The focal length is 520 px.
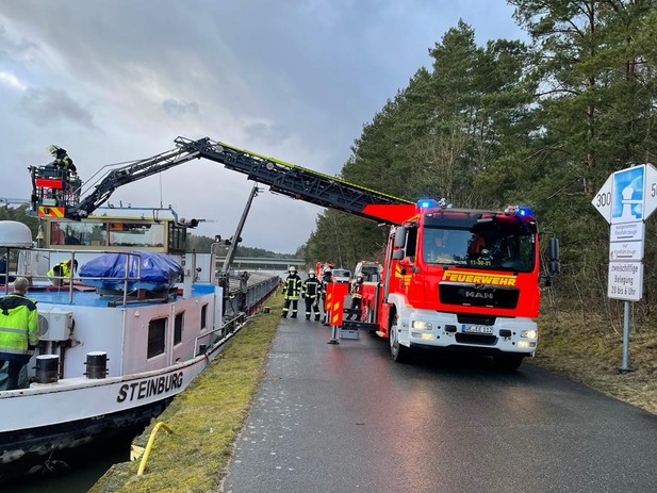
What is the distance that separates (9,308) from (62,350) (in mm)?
1288

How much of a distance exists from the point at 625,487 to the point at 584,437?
1.37 metres

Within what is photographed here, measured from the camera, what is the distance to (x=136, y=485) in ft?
12.9

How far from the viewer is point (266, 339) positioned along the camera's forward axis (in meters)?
12.6

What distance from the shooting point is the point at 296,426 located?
5.52 m

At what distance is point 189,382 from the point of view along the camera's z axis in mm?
8351

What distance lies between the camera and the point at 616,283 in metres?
9.47

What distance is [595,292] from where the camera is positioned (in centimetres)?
1418

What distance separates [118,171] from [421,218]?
38.8 feet

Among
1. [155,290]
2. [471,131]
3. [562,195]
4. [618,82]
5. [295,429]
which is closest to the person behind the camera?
[295,429]

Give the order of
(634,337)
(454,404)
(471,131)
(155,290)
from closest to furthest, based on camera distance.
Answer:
(454,404), (155,290), (634,337), (471,131)

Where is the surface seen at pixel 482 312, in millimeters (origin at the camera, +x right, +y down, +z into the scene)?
(2511, 1077, 8634)

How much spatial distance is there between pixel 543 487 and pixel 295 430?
2361 mm

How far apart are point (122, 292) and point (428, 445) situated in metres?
5.14

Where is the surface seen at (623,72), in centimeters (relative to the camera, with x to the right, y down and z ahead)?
(854, -503, 1561)

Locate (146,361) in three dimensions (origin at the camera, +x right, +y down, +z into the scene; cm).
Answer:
(-274, 173, 778)

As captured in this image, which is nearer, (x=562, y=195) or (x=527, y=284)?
(x=527, y=284)

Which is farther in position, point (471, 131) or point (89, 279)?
point (471, 131)

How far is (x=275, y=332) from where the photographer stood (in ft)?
45.6

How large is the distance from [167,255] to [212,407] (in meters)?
5.72

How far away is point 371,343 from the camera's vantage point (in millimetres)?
12953

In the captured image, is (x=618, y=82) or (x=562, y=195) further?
(x=562, y=195)

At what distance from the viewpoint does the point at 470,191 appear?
25709 mm
